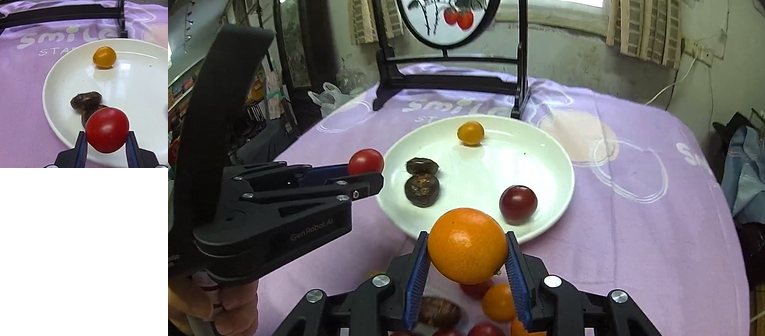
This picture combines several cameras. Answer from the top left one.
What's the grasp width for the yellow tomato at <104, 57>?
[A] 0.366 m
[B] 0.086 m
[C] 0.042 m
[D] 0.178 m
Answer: C
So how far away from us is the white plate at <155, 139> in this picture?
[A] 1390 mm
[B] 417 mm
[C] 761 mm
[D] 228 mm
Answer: D
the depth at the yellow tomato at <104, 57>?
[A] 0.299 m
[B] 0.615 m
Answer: A
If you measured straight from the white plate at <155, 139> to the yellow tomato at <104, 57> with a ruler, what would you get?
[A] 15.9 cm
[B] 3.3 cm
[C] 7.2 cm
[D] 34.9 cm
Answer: A
